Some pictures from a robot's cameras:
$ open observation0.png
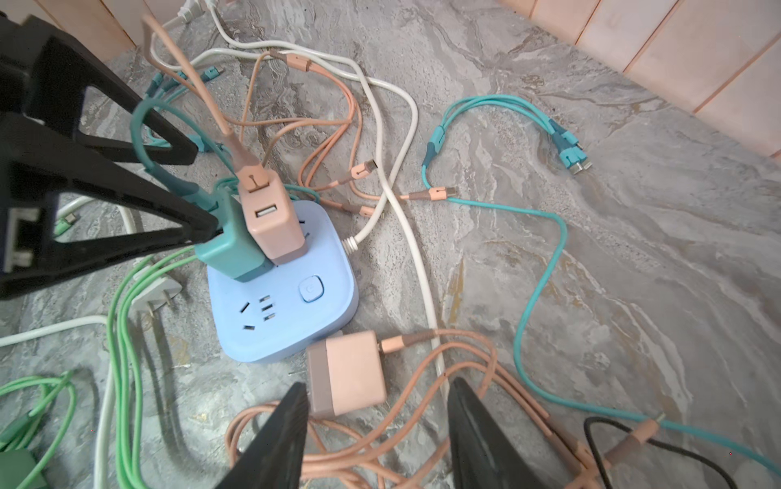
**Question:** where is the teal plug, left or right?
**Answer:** Left

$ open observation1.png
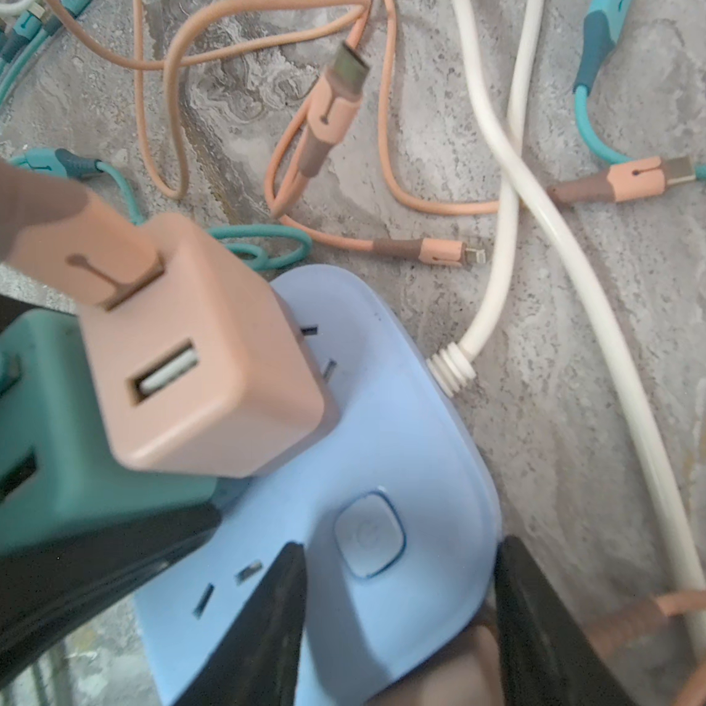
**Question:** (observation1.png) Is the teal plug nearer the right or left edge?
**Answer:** Left

